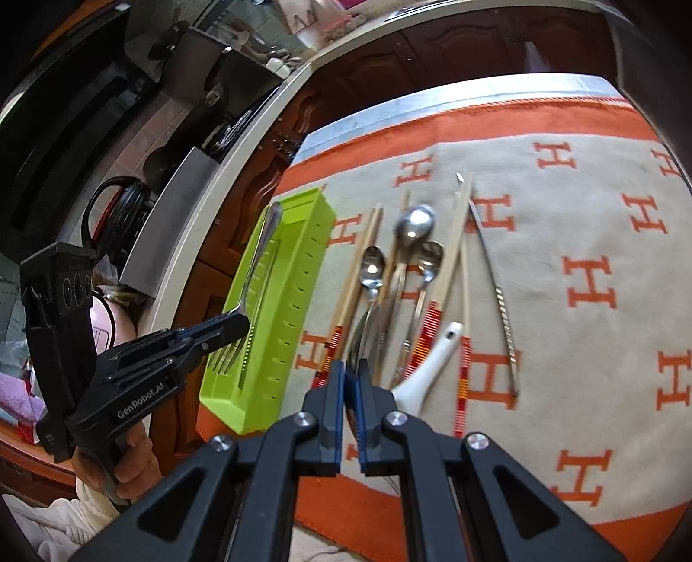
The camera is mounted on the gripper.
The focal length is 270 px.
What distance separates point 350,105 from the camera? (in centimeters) Point 350,105 sits about 83.2 cm away.
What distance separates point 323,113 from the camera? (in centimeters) Point 323,113 sits about 74.9 cm away.
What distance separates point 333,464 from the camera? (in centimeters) Point 333,464 sits about 6.6 cm away.
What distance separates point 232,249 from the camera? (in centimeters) Point 232,249 sits about 54.1 cm away.
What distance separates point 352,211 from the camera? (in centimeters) Point 352,211 sits about 32.4 cm away.
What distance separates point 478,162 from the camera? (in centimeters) Point 478,162 sits about 23.9 cm away.
